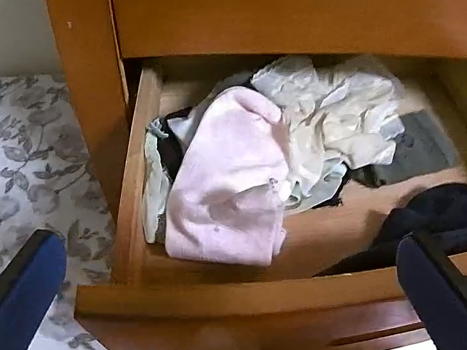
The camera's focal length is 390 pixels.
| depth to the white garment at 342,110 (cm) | 35.6 |
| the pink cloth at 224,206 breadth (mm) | 82 |
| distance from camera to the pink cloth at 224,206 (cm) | 24.2 |
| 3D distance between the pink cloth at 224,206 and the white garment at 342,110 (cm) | 17.0 |
